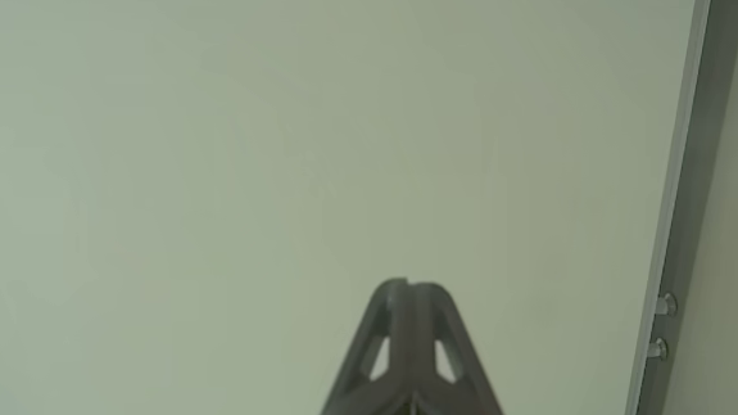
Prompt: How far from the camera would you say the surface at <616, 204> is in centimetres?
Response: 88.7 cm

Prompt: How far from the camera would you say the surface at <73, 57> is in centimetres?
Response: 79.2 cm

Prompt: How far from the camera would you say the surface at <556, 154> is in centimetres?
Response: 85.5 cm

Prompt: How far from the camera would you say the surface at <312, 244> is in centimetres?
Response: 89.7 cm

Prompt: How far from the camera would you say the surface at <612, 188> is in centimetres?
Response: 87.7 cm

Prompt: How far from the camera would you say the surface at <671, 84> is in centimetres?
Response: 82.2 cm

Prompt: In this picture, how far from the camera is the surface at <123, 202> in centimetres?
Response: 86.4 cm

